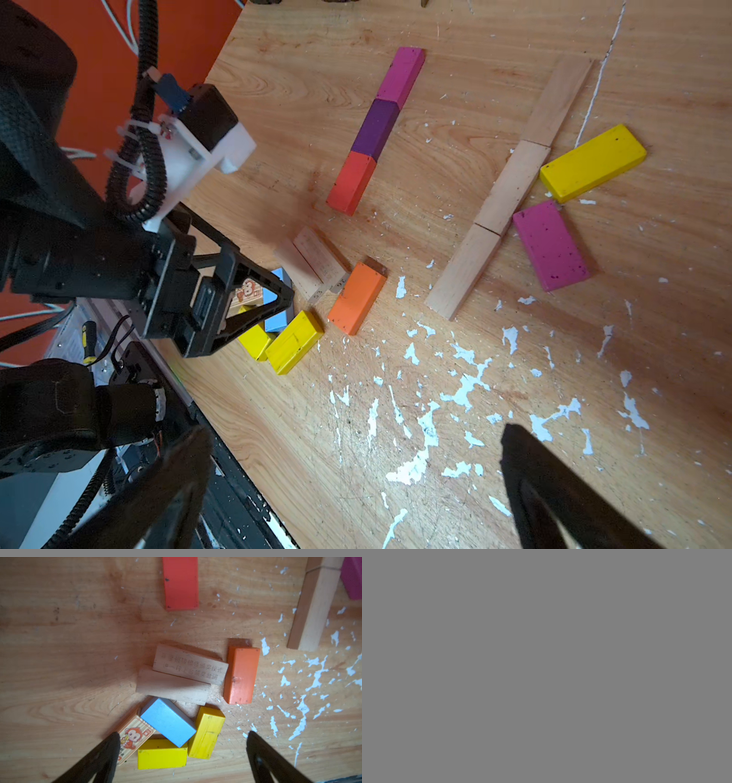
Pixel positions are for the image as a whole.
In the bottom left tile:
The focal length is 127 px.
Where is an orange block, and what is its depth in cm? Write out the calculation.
Pixel: (241, 674)
Endpoints: (237, 703), (245, 647)
Size in the image = sqrt((245 - 237)**2 + (703 - 647)**2) = 57 px
True size ~ 6.0 cm
Distance = focal length * true size / size in the image = 127 * 6.0 / 57 = 13.4 cm
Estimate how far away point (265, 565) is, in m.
0.128
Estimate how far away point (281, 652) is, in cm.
15.3
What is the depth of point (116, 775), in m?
0.166
